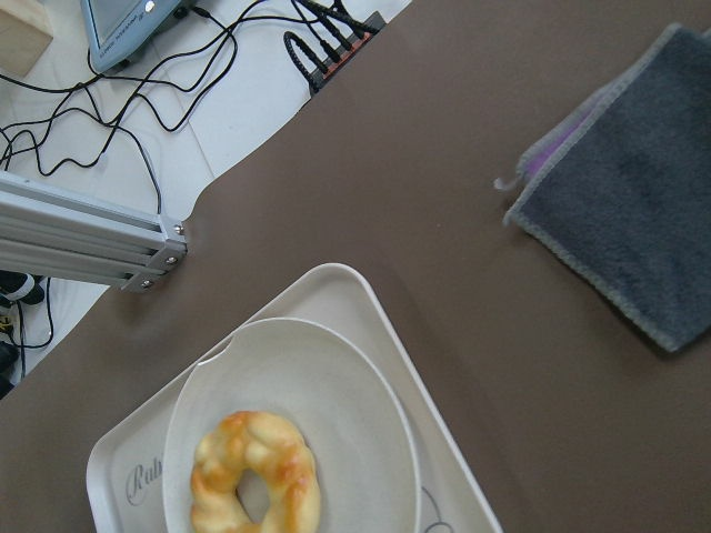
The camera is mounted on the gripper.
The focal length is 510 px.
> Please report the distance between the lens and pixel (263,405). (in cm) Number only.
35.2
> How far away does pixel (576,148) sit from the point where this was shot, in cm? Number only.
27.8
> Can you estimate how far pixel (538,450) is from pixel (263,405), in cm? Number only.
17.9
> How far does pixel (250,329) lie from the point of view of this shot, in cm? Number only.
35.1
